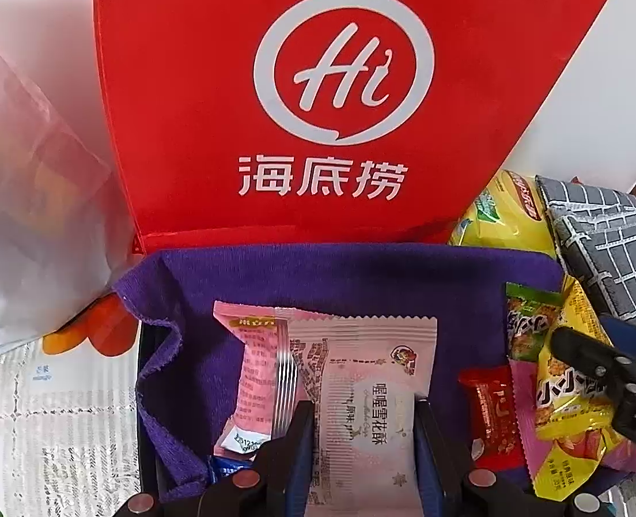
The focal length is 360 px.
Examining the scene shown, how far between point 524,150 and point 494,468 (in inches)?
13.16

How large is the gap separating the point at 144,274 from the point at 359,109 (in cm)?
15.0

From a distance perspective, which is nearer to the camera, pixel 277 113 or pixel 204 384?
pixel 277 113

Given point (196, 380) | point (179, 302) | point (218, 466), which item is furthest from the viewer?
point (179, 302)

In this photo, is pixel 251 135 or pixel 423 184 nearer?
pixel 251 135

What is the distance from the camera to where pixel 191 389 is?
0.183 meters

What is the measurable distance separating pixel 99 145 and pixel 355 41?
18.2 cm

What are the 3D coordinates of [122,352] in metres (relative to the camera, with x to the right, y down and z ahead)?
(-0.131, 0.055, 0.202)

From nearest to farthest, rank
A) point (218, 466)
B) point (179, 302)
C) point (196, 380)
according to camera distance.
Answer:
point (218, 466)
point (196, 380)
point (179, 302)

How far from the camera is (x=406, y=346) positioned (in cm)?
11.6

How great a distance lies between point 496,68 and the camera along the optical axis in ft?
0.479

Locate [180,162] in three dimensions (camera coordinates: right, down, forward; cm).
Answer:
(-7.2, -5.2, 17.2)

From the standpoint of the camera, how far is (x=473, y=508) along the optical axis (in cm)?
5.7

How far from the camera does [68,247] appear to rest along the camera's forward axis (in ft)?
0.580

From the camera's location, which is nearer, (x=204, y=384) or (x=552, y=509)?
(x=552, y=509)

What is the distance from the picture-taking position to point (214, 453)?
0.517ft

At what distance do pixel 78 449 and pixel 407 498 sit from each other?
0.631 feet

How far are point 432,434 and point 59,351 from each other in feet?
0.783

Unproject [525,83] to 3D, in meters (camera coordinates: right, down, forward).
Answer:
(0.106, -0.101, 0.152)

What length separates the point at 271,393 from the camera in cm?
14.3

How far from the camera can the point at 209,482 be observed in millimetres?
150

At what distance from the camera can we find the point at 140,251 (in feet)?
0.788

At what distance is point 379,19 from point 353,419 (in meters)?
0.159
